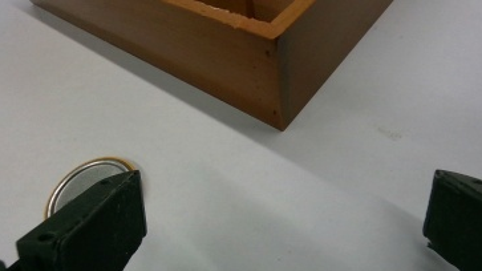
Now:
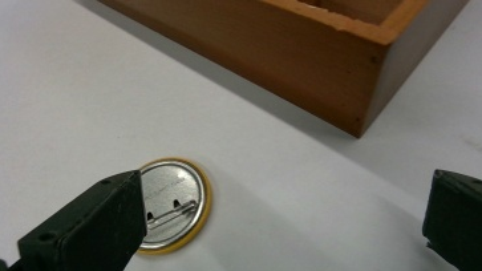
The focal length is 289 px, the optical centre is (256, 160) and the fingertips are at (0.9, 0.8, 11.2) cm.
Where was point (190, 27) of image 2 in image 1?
[128, 33]
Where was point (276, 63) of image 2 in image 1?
[200, 63]
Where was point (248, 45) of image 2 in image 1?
[175, 48]
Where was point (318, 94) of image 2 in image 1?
[239, 91]
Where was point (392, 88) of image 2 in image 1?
[311, 82]
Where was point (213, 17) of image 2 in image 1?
[142, 23]
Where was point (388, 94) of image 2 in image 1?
[307, 89]
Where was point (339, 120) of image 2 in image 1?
[261, 114]
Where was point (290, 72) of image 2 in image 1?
[212, 71]
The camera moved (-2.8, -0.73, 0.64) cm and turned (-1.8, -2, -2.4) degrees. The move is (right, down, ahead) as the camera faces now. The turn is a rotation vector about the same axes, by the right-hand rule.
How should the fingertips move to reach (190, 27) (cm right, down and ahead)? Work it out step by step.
Match in image 1: (128, 33)
Lens distortion: small
With the camera's turn undone = (128, 33) rotated by (1.8, 2, 2.4) degrees = (144, 19)
Disparity in x = 144 - 190 = -46 px
Pixels from centre = 144 - 256 = -112 px
Depth = (focal length * move right - pixels from centre * move ahead) / disparity = (289 * (-2.8) - (-112) * 0.64) / (-46) = (-809.2 - (-71.68)) / (-46) = -737.52 / (-46) = 16.0 cm
Right of the camera = (x - centre x) * depth / focal length = (190 - 256) * 16.0 / 289 = -3.7 cm
Down from the camera = (y - centre y) * depth / focal length = (27 - 160) * 16.0 / 289 = -7.4 cm
Offset = (right, down, depth) - fingertips = (-3.7, -7.4, 16.0) - (0.9, 0.8, 11.2) = (-4.6, -8.2, 4.8) cm
Between the fingers? no
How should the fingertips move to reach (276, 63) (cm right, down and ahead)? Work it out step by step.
Match in image 1: (200, 63)
Lens distortion: small
With the camera's turn undone = (200, 63) rotated by (1.8, 2, 2.4) degrees = (214, 51)
Disparity in x = 214 - 276 = -62 px
Pixels from centre = 214 - 256 = -42 px
Depth = (focal length * move right - pixels from centre * move ahead) / disparity = (289 * (-2.8) - (-42) * 0.64) / (-62) = (-809.2 - (-26.88)) / (-62) = -782.32 / (-62) = 12.6 cm
Right of the camera = (x - centre x) * depth / focal length = (276 - 256) * 12.6 / 289 = 0.9 cm
Down from the camera = (y - centre y) * depth / focal length = (63 - 160) * 12.6 / 289 = -4.2 cm
Offset = (right, down, depth) - fingertips = (0.9, -4.2, 12.6) - (0.9, 0.8, 11.2) = (0.0, -5.0, 1.4) cm
Between the fingers? no
